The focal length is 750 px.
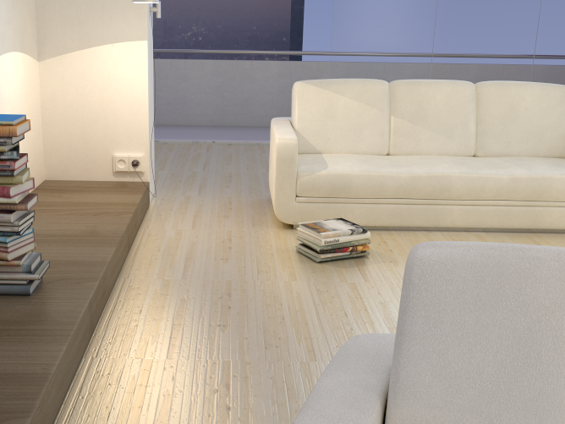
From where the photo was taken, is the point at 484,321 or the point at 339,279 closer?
the point at 484,321

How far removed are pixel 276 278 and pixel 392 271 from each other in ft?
2.06

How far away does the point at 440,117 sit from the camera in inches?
200

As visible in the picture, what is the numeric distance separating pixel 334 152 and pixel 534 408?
383cm

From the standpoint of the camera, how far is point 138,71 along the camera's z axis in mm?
4854

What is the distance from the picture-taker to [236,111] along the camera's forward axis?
865 cm

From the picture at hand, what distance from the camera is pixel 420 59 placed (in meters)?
7.55

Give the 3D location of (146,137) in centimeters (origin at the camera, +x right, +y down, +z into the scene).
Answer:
(-90, -50, 496)

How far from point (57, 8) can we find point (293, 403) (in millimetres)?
3289

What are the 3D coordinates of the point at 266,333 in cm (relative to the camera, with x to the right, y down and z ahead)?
(-6, 50, 307)

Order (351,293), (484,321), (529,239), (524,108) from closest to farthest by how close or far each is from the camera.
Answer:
(484,321)
(351,293)
(529,239)
(524,108)

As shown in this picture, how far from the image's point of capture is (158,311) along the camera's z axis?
10.6 ft

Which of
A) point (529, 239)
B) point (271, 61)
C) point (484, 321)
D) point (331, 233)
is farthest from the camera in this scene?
point (271, 61)

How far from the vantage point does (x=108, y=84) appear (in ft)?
15.9

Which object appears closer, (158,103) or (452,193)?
(452,193)

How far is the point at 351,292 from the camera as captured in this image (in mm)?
3574

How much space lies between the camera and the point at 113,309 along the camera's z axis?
128 inches

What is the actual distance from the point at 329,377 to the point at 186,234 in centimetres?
304

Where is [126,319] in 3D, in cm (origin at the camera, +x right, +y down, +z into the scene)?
(-66, 46, 314)

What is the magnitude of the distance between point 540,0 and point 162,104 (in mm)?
4068

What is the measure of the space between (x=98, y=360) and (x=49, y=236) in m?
1.16

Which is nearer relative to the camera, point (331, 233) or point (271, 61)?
point (331, 233)

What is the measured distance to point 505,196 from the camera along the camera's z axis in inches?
182
